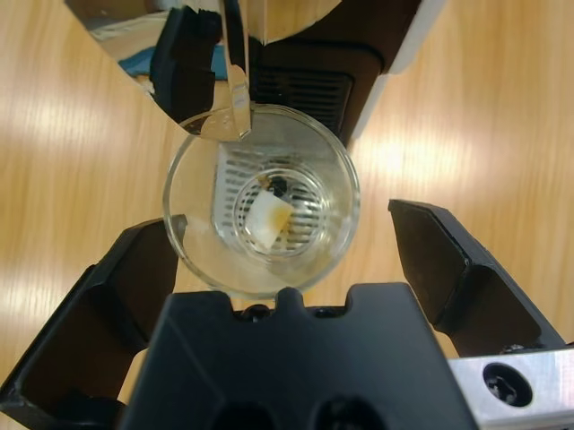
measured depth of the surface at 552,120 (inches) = 7
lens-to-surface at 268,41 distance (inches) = 3
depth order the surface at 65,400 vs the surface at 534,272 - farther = surface at 534,272
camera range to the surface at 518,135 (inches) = 7
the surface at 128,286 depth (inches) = 3
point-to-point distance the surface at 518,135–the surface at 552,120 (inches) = 1
